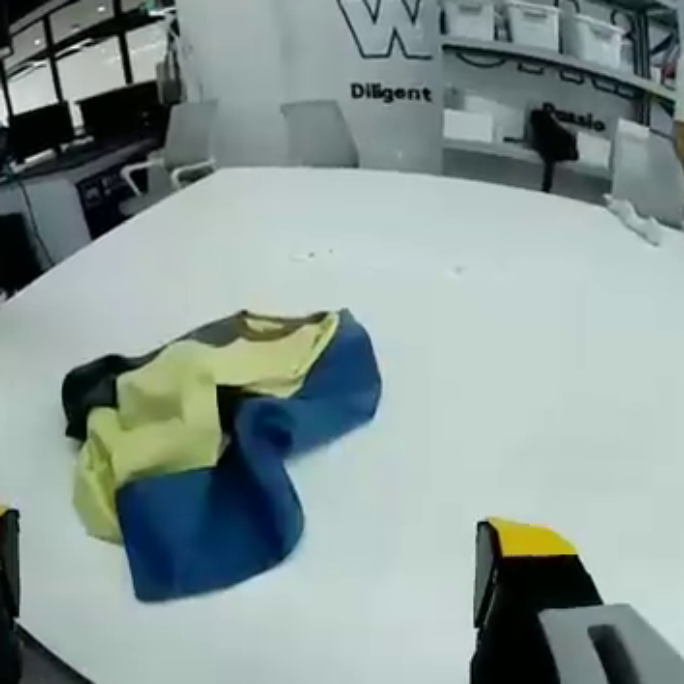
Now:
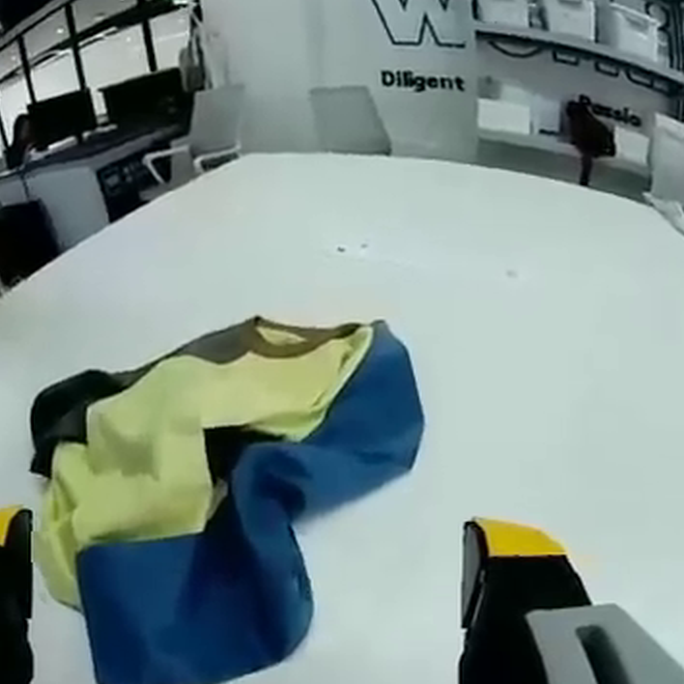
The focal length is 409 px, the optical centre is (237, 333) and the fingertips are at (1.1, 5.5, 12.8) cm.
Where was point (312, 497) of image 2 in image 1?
[297, 438]
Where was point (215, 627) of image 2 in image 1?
[229, 537]
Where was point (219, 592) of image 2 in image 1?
[231, 510]
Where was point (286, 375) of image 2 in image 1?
[271, 352]
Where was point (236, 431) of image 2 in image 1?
[236, 391]
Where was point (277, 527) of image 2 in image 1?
[273, 460]
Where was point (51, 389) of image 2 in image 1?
[77, 370]
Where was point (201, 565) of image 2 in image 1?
[216, 490]
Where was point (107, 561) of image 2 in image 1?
[140, 493]
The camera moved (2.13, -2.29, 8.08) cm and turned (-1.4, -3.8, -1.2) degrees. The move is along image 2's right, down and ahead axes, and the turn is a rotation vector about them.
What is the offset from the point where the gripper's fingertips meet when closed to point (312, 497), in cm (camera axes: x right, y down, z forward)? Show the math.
Match in image 1: (297, 438)
Lens distortion: too large to triangulate
Depth by eye ≈ 23.0 cm
Right of the camera ≈ 4.5 cm
Down from the camera ≈ 9.9 cm
Offset = (right, down, depth) − fingertips = (4.5, 9.9, 23.0) − (1.1, 5.5, 12.8) = (3.4, 4.4, 10.2) cm
Would the fingertips close on that exact spot? no
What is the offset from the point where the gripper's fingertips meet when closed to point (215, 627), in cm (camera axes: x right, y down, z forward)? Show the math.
Match in image 1: (229, 537)
Lens distortion: too large to triangulate
Depth by eye ≈ 17.9 cm
Right of the camera ≈ -1.2 cm
Down from the camera ≈ 15.9 cm
Offset = (right, down, depth) − fingertips = (-1.2, 15.9, 17.9) − (1.1, 5.5, 12.8) = (-2.3, 10.4, 5.1) cm
Would the fingertips close on that exact spot? no
